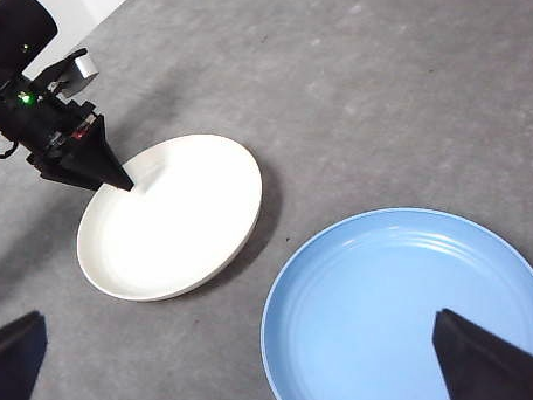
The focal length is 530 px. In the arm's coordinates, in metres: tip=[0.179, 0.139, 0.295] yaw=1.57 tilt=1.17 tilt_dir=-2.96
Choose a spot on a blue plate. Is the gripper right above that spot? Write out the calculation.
Blue plate: pixel (353, 302)
Where the gripper would land: below the image
Gap right in the image ≈ -0.007 m
Gap up in the image ≈ 0.163 m
Image right, in the arm's axes = (cos(yaw), sin(yaw)) = (cos(1.57), sin(1.57)) = (0.001, 1.000)
Image up, in the arm's axes = (-sin(yaw), cos(yaw)) = (-1.000, 0.001)
Move = gap right · image right + gap up · image up = -0.007 · (0.001, 1.000) + 0.163 · (-1.000, 0.001) = (-0.163, -0.007) m
Goal = tip + move = (0.179, 0.139) + (-0.163, -0.007) = (0.016, 0.132) m
Distance to move = √((-0.163)² + (-0.007)²) = 0.163 m
Lined up (within 0.02 m)? 0.163 ≥ 0.02, so no
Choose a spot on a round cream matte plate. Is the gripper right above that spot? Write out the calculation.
Round cream matte plate: pixel (156, 240)
Where the gripper would land: below the image
Gap right in the image ≈ -0.191 m
Gap up in the image ≈ 0.274 m
Image right, in the arm's axes = (cos(yaw), sin(yaw)) = (cos(1.57), sin(1.57)) = (0.001, 1.000)
Image up, in the arm's axes = (-sin(yaw), cos(yaw)) = (-1.000, 0.001)
Move = gap right · image right + gap up · image up = -0.191 · (0.001, 1.000) + 0.274 · (-1.000, 0.001) = (-0.274, -0.191) m
Goal = tip + move = (0.179, 0.139) + (-0.274, -0.191) = (-0.095, -0.052) m
Distance to move = √((-0.274)² + (-0.191)²) = 0.334 m
Lined up (within 0.02 m)? 0.334 ≥ 0.02, so no
